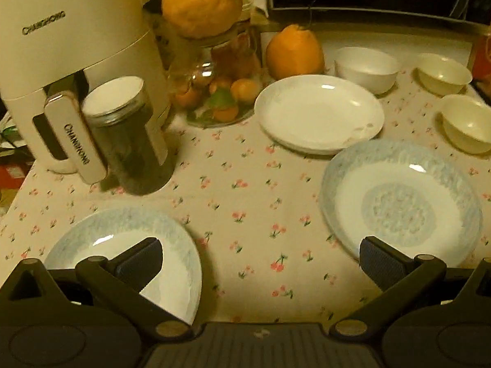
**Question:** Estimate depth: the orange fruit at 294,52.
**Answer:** 42.9 centimeters, roughly.

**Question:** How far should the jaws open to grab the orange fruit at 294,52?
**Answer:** It measures about 8.7 centimeters.

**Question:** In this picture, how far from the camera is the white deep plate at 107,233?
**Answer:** Its depth is about 27.8 centimeters.

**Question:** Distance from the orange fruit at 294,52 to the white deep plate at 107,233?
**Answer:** 35.0 centimeters

